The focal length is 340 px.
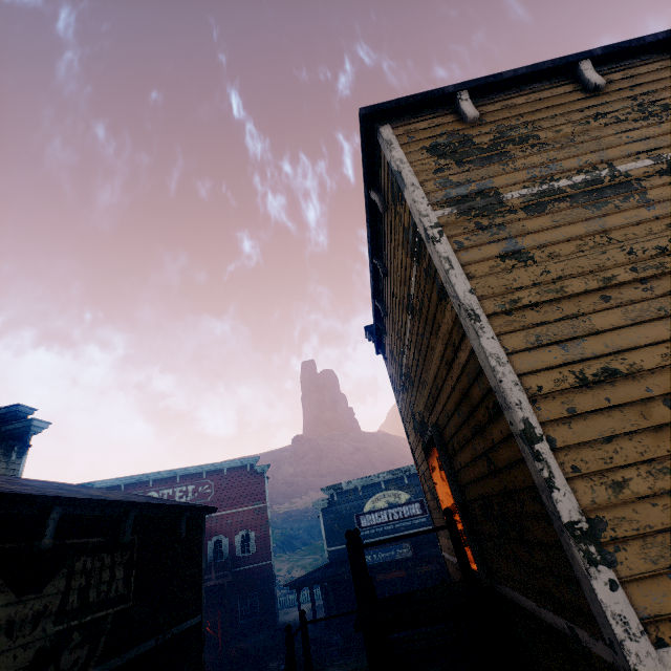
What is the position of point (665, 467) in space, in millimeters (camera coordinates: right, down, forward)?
(2444, 975, 2486)

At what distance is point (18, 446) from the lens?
1259 cm

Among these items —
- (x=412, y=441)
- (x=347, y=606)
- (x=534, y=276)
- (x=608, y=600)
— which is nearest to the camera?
(x=608, y=600)

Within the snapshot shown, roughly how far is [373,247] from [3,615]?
25.0ft

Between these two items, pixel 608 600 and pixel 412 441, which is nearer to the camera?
pixel 608 600

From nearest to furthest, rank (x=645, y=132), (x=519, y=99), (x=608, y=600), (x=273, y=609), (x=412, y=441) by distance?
1. (x=608, y=600)
2. (x=645, y=132)
3. (x=519, y=99)
4. (x=412, y=441)
5. (x=273, y=609)

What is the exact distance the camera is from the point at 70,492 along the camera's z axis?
5.29m

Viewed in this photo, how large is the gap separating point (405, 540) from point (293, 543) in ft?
134

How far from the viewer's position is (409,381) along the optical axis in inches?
301

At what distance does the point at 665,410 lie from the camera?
2660mm

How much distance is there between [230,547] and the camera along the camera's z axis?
2578 cm

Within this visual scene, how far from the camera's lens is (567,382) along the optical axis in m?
2.86

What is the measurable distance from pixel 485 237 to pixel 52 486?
7.57 metres

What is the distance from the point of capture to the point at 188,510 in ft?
24.2

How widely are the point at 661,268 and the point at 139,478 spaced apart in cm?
3243

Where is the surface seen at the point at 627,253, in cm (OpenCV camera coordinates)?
(294, -83, 338)

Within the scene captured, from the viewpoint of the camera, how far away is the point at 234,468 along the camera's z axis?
28812 mm

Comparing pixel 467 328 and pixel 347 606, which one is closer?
pixel 467 328

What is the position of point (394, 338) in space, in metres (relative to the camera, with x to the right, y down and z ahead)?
(1.47, 0.07, 8.34)

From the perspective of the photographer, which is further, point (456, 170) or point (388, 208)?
point (388, 208)

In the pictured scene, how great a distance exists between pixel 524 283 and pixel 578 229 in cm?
98

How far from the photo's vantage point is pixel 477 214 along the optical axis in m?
3.89

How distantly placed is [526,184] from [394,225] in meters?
1.93
